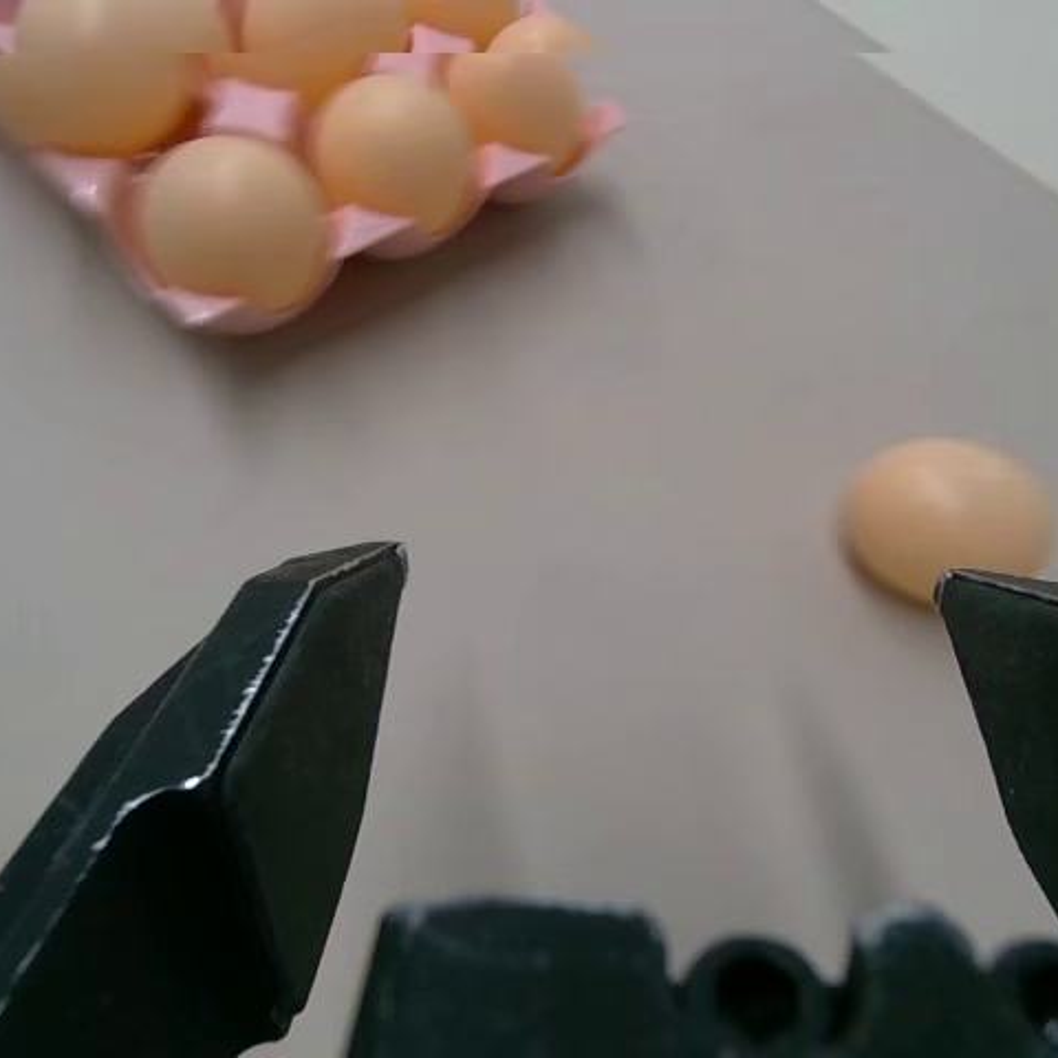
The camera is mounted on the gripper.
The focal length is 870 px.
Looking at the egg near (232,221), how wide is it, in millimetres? 41 millimetres
